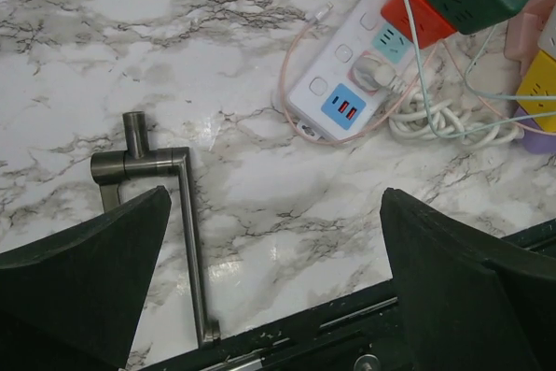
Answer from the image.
Query: Which way would a fan aimed from the yellow cube socket at the red cube seen at <433, 29> push the air, right or left as seen by the camera?
Result: Left.
Query: Packing a shelf left to right in the order shown in the photo, does the yellow cube socket go in before or after the red cube seen at <433, 29>?
Result: After.
Query: If you crop this photo from the bottom edge upward, is the red cube seen at <433, 29> the last of the two to be cut away, compared with the white power strip?
Result: Yes.
